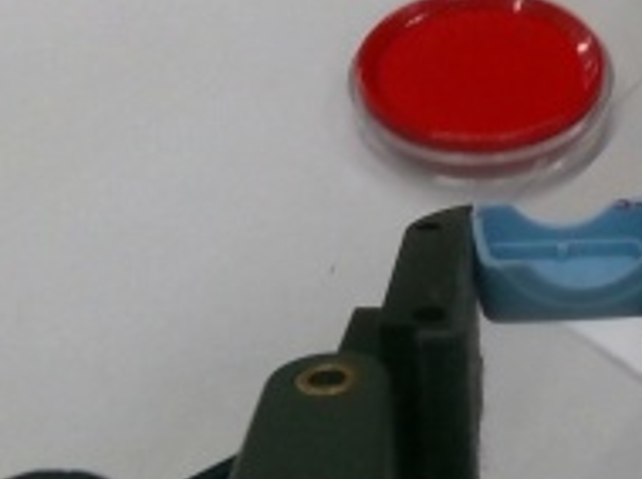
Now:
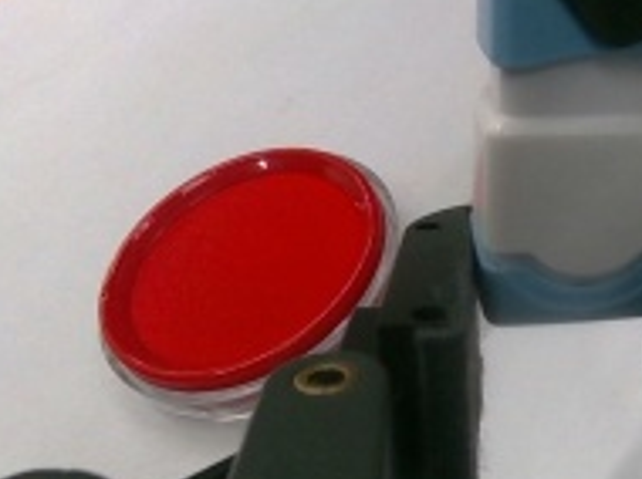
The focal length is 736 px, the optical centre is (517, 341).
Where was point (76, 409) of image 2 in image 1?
[325, 156]
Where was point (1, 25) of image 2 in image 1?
out of view
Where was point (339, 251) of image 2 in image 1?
[575, 72]
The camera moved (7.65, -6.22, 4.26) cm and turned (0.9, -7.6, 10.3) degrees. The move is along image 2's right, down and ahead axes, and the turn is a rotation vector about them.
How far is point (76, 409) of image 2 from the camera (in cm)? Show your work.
Same point in image 1: (325, 156)
Lens distortion: small
Without the rotation = (325, 156) rotated by (-0.9, 7.6, -10.3) degrees = (399, 201)
Disparity in x = 399 − 76 = 323 px
Pixels from centre = 399 − 517 = -118 px
Depth = (focal length × move right − pixels from centre × move ahead) ÷ disparity = (736 × 7.65 − (-118) × 4.26) ÷ 323 = (5630.4 − (-502.68)) ÷ 323 = 6133.08 ÷ 323 = 19.0 cm
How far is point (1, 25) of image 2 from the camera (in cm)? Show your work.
Same point in image 1: out of view, so can't triangulate
Depth ≈ 32.3 cm
